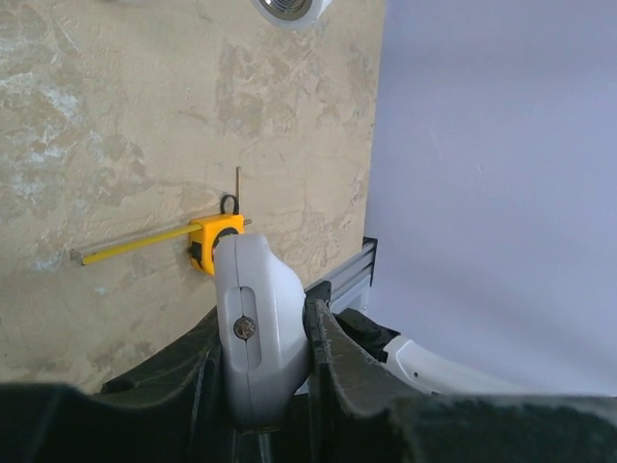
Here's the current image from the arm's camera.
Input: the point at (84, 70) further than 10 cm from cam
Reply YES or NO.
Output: YES
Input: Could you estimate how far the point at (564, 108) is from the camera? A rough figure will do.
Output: roughly 61 cm
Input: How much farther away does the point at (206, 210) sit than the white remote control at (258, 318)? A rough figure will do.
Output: roughly 28 cm
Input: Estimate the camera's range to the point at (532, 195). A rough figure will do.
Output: roughly 66 cm
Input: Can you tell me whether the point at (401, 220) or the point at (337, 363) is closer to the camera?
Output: the point at (337, 363)
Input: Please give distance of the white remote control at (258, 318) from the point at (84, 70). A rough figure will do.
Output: roughly 24 cm
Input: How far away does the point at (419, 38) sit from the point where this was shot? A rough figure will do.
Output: roughly 69 cm
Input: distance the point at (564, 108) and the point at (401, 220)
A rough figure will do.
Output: roughly 31 cm
